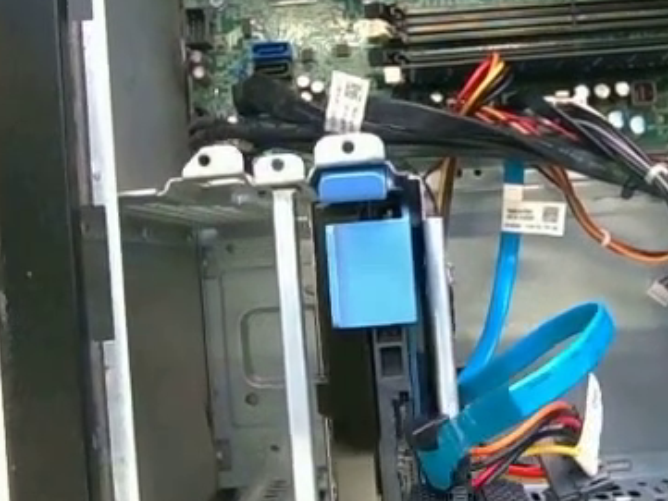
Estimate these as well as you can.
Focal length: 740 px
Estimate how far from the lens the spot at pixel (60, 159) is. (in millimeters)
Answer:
174 mm.
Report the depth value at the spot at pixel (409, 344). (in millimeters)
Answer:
It's 190 mm away.
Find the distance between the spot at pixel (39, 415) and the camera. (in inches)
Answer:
Depth: 6.9 in.
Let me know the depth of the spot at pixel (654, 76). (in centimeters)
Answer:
About 31.2 cm.
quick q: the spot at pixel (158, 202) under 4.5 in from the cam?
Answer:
No
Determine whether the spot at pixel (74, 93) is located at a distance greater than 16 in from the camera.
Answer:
No
